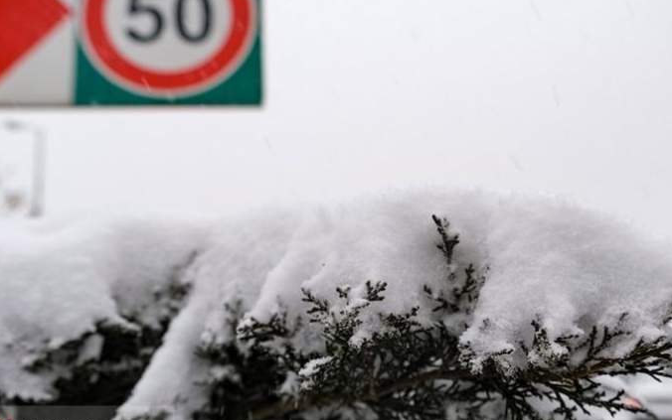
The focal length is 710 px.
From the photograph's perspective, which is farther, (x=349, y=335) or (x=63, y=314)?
(x=63, y=314)

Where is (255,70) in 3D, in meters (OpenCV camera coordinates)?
(-0.24, -0.43, 2.17)

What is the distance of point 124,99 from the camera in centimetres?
213

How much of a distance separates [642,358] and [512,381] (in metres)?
0.34

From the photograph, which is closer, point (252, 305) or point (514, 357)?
point (514, 357)

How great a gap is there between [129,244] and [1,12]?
80 cm

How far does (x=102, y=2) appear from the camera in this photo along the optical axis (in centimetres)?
216

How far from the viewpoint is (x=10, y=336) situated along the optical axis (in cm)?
193

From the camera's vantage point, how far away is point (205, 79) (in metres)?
2.16

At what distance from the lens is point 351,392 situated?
6.08 feet

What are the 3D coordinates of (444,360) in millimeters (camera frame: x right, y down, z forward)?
(262, 364, 1738)

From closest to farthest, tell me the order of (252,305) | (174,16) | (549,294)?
(549,294), (252,305), (174,16)

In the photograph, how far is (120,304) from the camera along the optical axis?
2.11 m

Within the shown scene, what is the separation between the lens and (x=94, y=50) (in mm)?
2152

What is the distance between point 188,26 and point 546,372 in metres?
1.46

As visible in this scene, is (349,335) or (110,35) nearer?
(349,335)

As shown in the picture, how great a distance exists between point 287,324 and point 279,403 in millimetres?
427

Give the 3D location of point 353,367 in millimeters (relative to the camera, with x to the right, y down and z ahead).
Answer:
(41, 376, 1709)

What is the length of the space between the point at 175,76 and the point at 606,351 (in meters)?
1.43

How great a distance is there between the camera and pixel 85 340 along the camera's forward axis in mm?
1994

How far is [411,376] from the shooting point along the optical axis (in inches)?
73.6

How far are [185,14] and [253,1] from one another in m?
0.22

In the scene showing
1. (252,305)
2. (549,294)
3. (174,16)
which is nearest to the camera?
(549,294)
